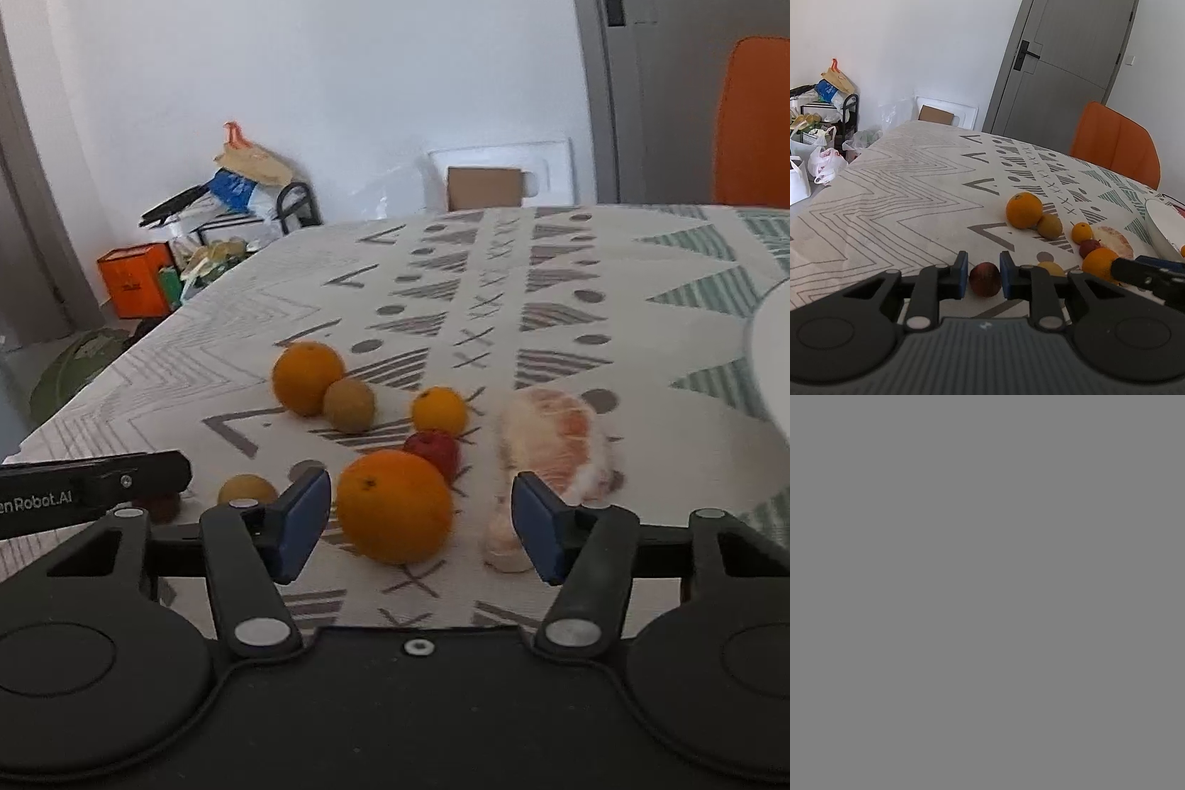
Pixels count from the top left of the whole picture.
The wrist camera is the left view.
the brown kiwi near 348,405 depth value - 241 mm
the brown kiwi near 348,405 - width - 26 mm
